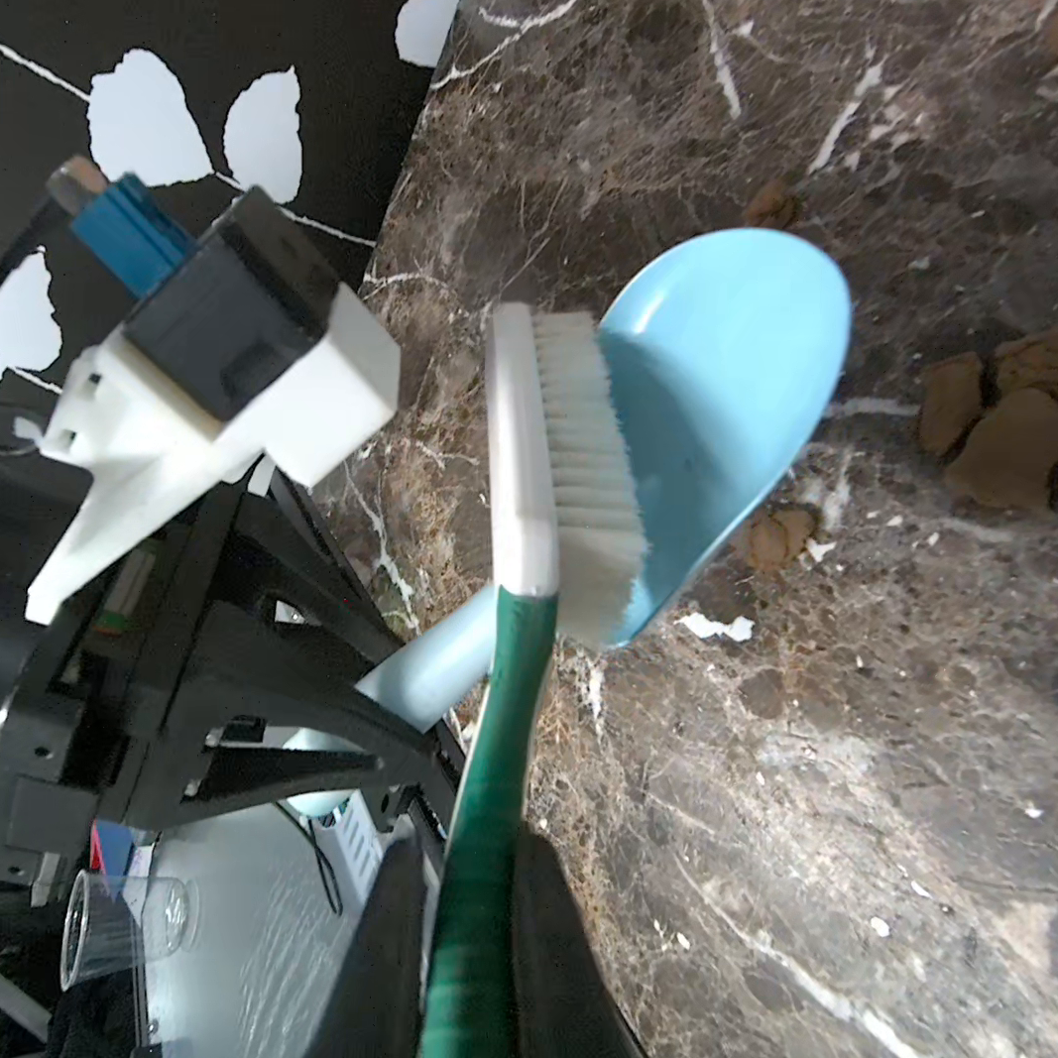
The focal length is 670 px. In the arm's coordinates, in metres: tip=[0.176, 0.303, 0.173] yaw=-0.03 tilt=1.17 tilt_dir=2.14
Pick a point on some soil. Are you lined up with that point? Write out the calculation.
Soil: pixel (1003, 425)
Where the gripper would land if lowered straight down: (945, 829)
Offset right in the picture ≈ 0.042 m
Offset up in the picture ≈ 0.097 m
Picture right, in the arm's axes = (cos(yaw), sin(yaw)) = (cos(-0.03), sin(-0.03)) = (1.000, -0.030)
Picture up, in the arm's axes = (-sin(yaw), cos(yaw)) = (0.030, 1.000)
Move = offset right × picture right + offset up × picture up = 0.042 × (1.000, -0.030) + 0.097 × (0.030, 1.000) = (0.045, 0.096) m
Goal = tip + move = (0.176, 0.303) + (0.045, 0.096) = (0.221, 0.399) m
Length of the move = √(0.045² + 0.096²) = 0.106 m
Lined up (within 0.02 m)? 0.106 ≥ 0.02, so no
